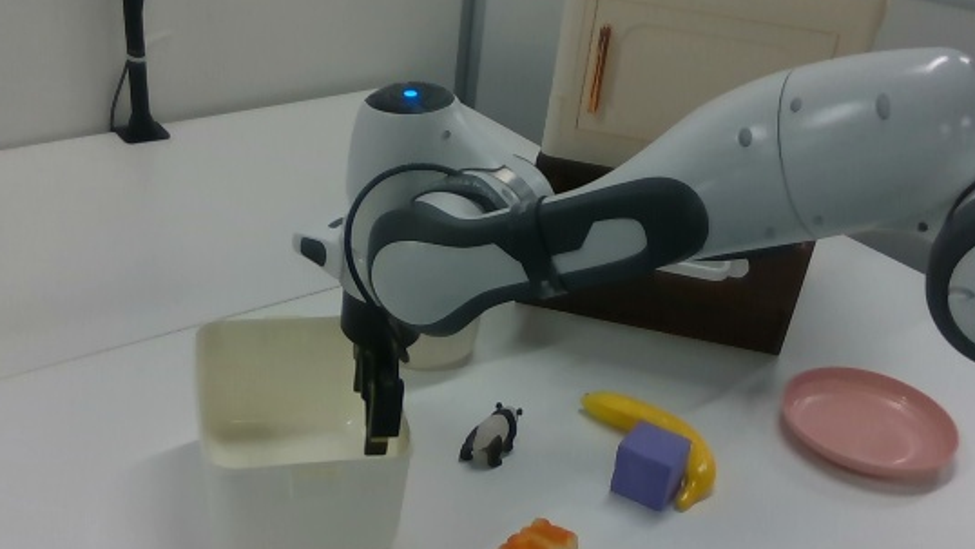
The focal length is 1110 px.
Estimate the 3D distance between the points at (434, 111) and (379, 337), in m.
0.217
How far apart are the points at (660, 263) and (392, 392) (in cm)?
32.8
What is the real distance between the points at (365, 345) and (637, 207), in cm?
34.6
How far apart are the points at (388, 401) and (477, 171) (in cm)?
23.2
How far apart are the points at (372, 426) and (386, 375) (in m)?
0.047
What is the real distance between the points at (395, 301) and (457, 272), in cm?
5.5
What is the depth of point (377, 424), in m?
0.992
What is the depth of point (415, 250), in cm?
76.9
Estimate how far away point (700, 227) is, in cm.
69.3
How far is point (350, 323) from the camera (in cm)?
96.7
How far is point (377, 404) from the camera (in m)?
0.967
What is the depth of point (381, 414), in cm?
97.3
